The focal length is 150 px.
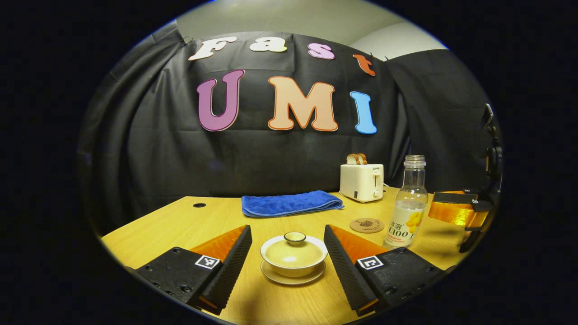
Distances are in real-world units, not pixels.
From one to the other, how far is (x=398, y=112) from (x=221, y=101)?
3.194 ft

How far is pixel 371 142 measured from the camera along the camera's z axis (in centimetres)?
69.8

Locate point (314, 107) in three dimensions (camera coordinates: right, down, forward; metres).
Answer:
(0.127, -0.323, 0.646)

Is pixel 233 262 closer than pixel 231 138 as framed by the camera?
Yes

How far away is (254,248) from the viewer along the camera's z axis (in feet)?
0.762

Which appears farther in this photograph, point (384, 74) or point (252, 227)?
point (384, 74)

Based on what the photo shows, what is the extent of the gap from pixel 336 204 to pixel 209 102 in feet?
2.395

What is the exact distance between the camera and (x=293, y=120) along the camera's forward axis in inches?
25.21

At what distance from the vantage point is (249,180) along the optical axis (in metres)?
0.633

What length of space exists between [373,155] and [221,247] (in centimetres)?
82.2

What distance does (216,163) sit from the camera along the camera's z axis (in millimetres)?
602

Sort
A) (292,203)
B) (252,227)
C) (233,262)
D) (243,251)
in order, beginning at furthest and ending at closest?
1. (292,203)
2. (252,227)
3. (243,251)
4. (233,262)

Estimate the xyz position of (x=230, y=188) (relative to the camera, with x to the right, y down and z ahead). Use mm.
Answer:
(-265, 121, 623)

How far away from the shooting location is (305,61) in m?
0.633

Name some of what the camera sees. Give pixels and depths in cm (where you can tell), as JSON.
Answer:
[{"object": "bottle", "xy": [409, 206]}, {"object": "cream teacup", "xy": [293, 257], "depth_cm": 13.6}, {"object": "round brown coaster", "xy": [366, 225], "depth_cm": 29.2}, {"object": "wooden table", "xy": [171, 221], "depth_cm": 28.5}, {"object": "folded blue towel", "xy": [291, 203], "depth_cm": 46.7}]

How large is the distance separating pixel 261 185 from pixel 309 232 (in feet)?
1.268

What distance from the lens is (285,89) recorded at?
61.4 cm

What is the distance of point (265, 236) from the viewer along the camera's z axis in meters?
0.287
